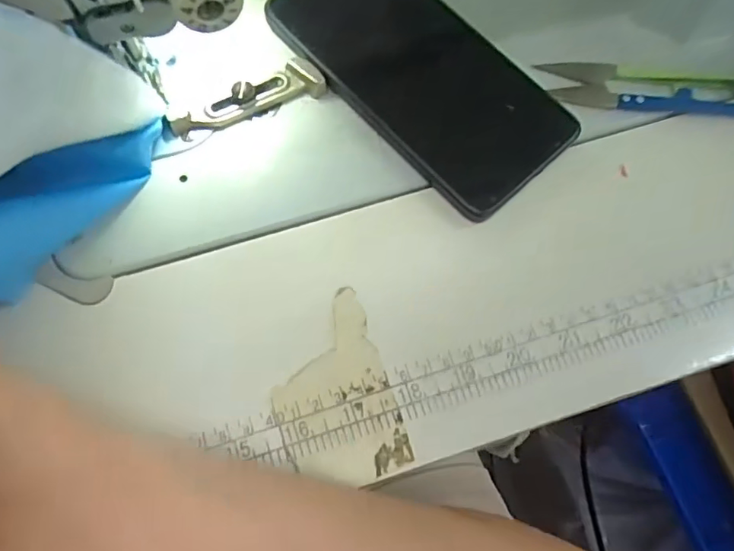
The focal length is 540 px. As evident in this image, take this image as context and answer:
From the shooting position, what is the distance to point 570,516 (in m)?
0.69

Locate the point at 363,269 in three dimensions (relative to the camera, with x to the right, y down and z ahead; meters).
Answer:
(-0.002, -0.003, 0.256)

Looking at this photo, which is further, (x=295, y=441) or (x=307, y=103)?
(x=307, y=103)

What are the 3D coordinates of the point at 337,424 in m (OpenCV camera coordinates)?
(-0.013, 0.065, 0.233)

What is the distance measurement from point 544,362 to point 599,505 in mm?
567

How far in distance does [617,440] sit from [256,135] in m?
0.58

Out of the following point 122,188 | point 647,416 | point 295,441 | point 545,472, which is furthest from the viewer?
point 545,472

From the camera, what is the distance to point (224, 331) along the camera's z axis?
241 millimetres

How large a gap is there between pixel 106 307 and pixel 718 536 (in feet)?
1.74

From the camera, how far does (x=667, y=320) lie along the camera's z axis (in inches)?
9.99

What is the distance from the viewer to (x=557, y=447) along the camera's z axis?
0.70m

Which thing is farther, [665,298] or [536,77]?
[536,77]

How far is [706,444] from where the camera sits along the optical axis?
488 mm

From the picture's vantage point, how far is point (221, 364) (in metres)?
0.24

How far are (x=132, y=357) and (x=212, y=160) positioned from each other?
103 mm

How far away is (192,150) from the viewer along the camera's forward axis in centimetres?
26.8

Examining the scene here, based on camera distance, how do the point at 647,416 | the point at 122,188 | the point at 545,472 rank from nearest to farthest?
the point at 122,188 → the point at 647,416 → the point at 545,472

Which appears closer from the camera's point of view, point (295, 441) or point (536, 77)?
point (295, 441)

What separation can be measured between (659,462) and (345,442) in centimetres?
39.2

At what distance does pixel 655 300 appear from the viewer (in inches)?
10.10

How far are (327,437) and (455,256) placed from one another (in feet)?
0.34

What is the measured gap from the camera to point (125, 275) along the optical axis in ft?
0.81

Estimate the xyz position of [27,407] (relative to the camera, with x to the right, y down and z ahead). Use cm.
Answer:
(-10.2, 4.0, 15.5)
